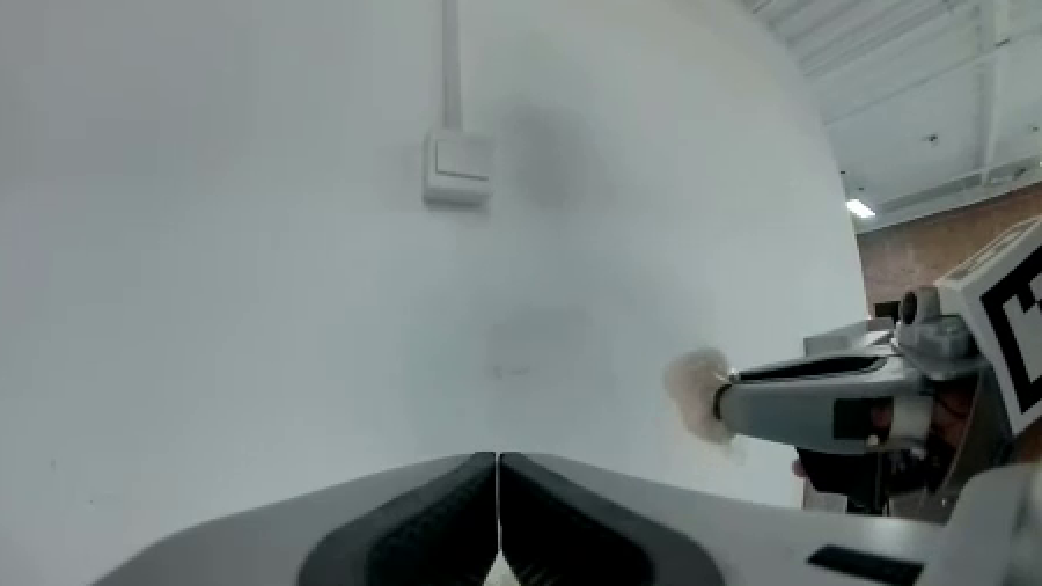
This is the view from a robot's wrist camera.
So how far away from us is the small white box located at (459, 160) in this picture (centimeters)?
Estimated at 41.7 cm.
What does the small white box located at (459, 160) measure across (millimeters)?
Approximately 84 mm.
